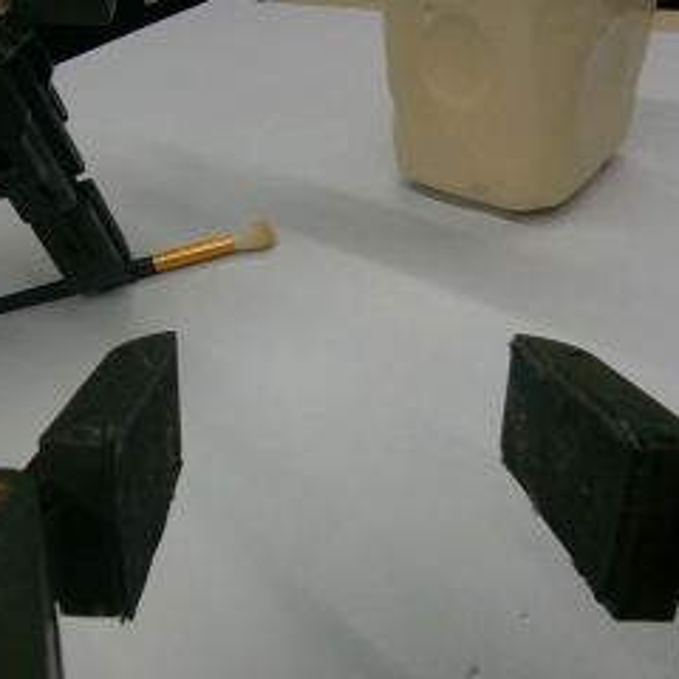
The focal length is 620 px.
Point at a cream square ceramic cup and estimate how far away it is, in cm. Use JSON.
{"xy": [513, 72], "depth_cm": 20.7}
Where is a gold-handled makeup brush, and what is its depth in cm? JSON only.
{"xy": [256, 236], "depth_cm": 26.3}
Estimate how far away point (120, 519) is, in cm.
6.8
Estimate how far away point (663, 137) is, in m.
0.278
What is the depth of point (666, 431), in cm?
7.1
